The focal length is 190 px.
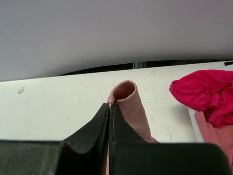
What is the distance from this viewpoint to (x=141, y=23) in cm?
52.7

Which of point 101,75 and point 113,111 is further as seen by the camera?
point 101,75

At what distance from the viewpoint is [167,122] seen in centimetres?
51.7

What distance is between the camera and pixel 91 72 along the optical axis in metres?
0.729

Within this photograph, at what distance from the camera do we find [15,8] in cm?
52.3

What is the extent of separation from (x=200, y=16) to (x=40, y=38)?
0.470m

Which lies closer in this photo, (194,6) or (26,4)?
(194,6)

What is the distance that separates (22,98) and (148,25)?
1.741 ft

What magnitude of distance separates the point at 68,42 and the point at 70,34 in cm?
3.7

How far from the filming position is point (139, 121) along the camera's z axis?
0.164 metres

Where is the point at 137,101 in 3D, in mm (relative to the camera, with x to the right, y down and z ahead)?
(17, 11, 154)

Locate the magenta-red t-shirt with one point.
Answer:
(227,96)

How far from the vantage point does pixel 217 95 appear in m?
0.429

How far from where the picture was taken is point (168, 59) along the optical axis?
634 millimetres

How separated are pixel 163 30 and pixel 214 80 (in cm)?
19.8

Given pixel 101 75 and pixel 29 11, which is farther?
pixel 101 75

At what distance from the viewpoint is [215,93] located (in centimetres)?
43.6

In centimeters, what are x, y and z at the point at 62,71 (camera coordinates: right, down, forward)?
(-20.8, -6.2, 74.6)
